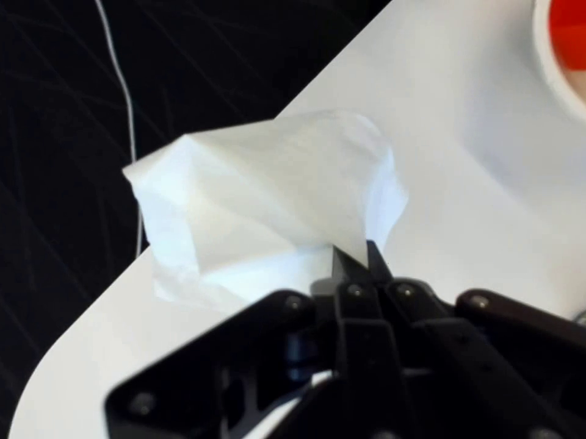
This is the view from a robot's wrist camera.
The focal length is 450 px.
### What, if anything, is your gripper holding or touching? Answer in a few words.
A crumpled, thin white sheet

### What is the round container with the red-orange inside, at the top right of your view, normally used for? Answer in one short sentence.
It is normally used to hold things, such as food or drink.

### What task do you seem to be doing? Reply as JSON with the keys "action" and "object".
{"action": "picking up or moving", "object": "thin white sheet, like a tissue or cloth"}

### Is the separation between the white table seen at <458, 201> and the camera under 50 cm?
Yes.

